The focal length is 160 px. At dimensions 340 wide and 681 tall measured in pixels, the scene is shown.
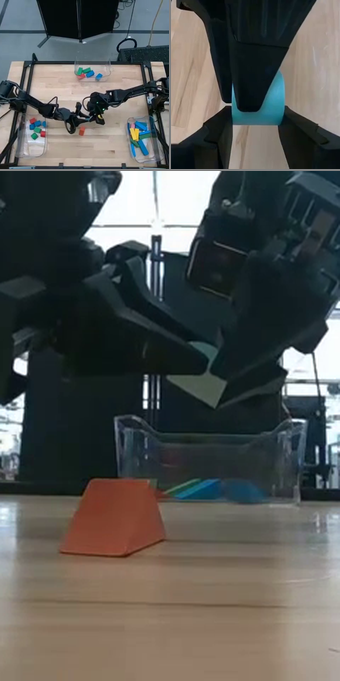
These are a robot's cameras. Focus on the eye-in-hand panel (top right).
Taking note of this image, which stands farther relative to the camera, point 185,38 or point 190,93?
point 185,38

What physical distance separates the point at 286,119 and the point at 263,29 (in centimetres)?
5.0

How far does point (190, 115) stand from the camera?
0.228 m

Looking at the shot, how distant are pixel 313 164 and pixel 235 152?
0.142 meters

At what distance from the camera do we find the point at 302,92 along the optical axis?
186mm

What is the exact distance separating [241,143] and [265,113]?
115 mm

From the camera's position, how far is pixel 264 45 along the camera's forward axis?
0.074 metres

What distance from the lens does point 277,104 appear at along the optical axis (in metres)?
0.091

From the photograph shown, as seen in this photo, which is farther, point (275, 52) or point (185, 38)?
point (185, 38)

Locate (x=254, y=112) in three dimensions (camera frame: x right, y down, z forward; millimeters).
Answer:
(-1, 16, 92)

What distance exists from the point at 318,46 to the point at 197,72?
6.96 inches

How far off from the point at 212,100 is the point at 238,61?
16.4 centimetres

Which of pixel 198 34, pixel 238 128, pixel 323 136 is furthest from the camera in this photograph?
pixel 198 34

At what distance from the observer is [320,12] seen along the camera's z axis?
0.687 feet

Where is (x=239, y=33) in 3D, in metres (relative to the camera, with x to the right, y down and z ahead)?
(-0.007, -0.021, 0.066)

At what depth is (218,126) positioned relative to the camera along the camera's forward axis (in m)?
0.074

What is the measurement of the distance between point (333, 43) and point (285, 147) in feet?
0.486

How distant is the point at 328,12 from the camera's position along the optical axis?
20.6 centimetres

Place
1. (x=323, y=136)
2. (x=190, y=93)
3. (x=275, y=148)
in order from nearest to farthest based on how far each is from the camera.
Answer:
(x=323, y=136) → (x=275, y=148) → (x=190, y=93)

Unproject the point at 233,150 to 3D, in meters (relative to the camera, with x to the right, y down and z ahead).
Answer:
(-0.027, 0.079, 0.191)

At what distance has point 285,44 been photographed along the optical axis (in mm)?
78

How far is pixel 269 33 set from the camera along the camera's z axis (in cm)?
7.2
